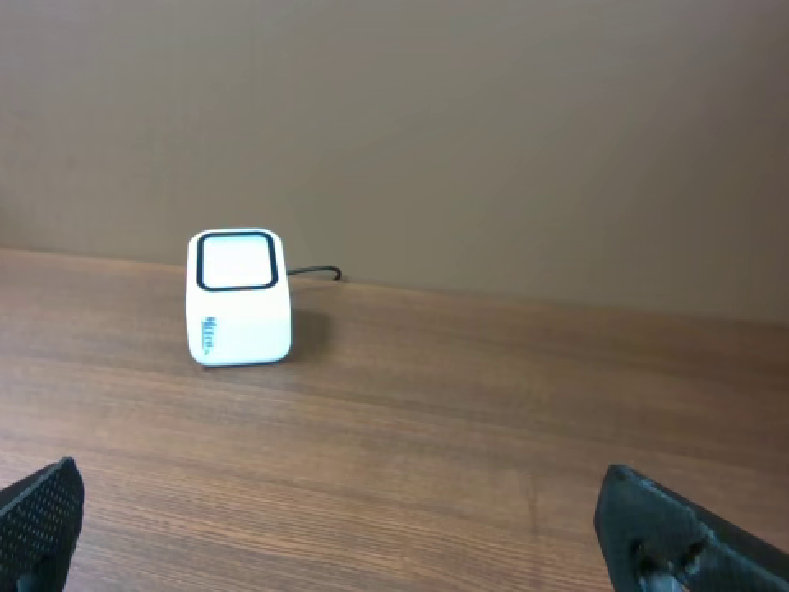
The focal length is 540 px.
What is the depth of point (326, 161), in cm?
59.1
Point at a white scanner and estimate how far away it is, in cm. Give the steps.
Position in the image: (237, 296)
Opposite edges: (186, 297), (288, 297)
Apparent size = 288 - 186 = 102 px
Physical size ≈ 8.7 cm
Distance from the camera = focal length · physical size / apparent size = 540 · 8.7 / 102 = 46.1 cm
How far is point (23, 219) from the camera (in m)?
0.694
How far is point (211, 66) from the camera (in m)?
0.567
